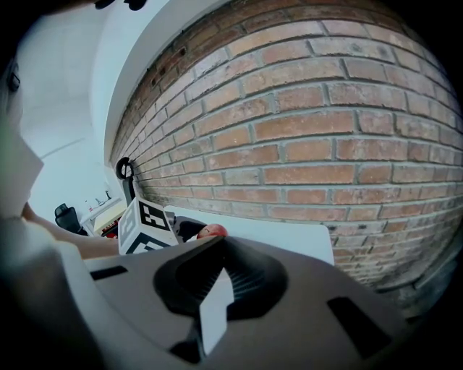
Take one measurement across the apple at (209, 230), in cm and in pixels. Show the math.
True size ≈ 6.3 cm
Edges: (199, 232), (226, 229)
Size in the image = √((226 − 199)² + (232 − 229)²) = 27 px
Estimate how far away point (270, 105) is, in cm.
20.0
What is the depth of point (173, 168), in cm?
45.1
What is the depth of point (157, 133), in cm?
41.0
